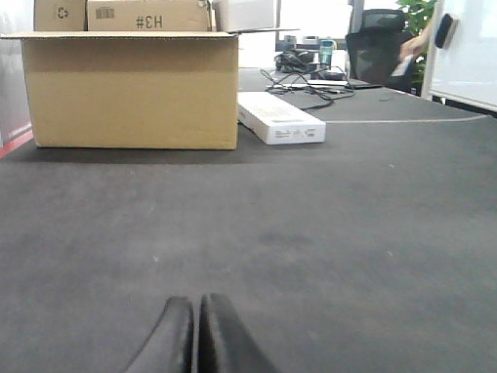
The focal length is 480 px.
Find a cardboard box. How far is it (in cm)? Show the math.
Position in the image: (106, 89)
Endpoints: (27, 90), (236, 90)
Size in pixels = 236 - 27 = 209 px
Physical size ~ 43.6 cm
Distance = focal length * physical size / size in pixels = 480 * 43.6 / 209 = 100.1 cm
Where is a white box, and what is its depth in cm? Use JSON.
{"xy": [275, 121], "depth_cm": 112.1}
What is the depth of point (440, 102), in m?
1.697
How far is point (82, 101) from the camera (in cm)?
101.9
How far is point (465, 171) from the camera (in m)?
0.887
